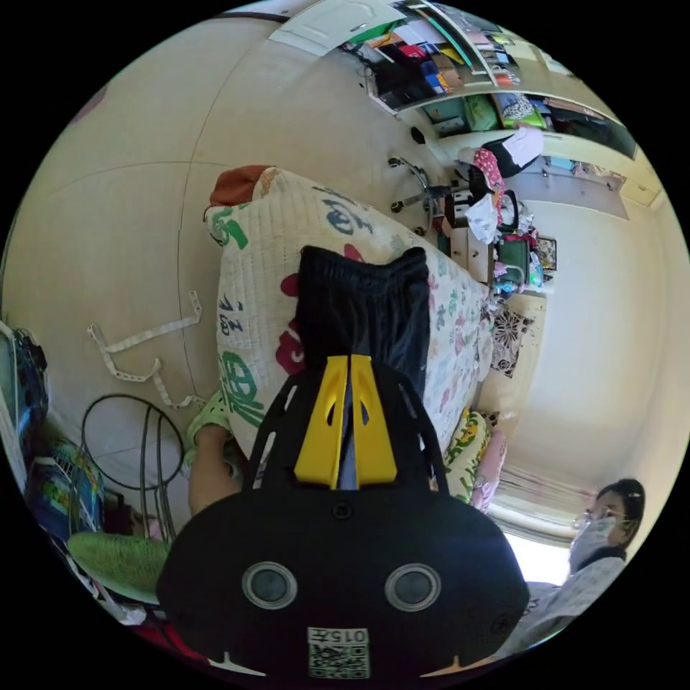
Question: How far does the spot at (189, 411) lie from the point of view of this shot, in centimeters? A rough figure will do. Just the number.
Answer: 48

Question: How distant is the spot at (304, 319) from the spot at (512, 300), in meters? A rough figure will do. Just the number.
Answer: 1.98

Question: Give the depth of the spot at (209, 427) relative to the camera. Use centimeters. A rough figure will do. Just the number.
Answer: 46

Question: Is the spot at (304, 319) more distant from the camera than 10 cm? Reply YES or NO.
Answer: YES.

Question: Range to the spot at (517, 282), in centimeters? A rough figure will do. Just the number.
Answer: 124

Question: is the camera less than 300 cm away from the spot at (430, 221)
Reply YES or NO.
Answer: YES.

